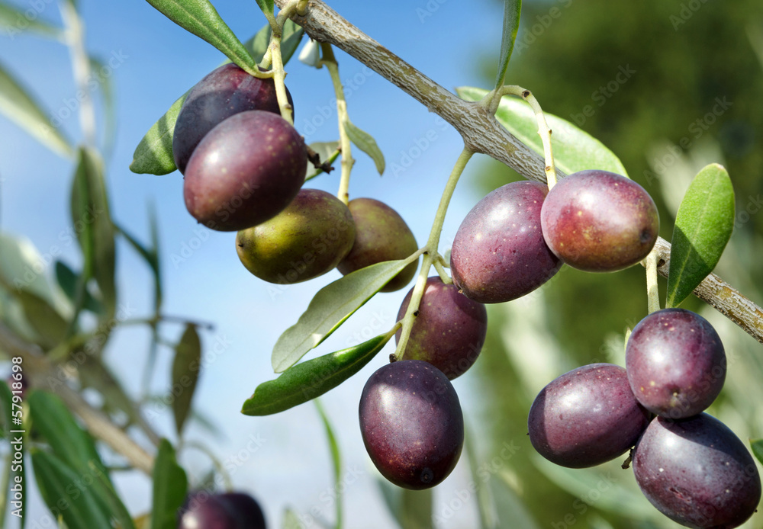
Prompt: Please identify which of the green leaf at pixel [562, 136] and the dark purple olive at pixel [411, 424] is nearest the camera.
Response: The dark purple olive

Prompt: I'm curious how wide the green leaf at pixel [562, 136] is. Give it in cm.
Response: 0.9 cm

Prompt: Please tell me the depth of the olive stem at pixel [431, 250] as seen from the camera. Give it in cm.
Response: 15.4 cm

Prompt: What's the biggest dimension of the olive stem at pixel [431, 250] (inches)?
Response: 1.5 in

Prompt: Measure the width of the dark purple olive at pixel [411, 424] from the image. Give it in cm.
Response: 1.6 cm

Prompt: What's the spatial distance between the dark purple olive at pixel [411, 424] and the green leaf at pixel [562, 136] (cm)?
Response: 7.8 cm

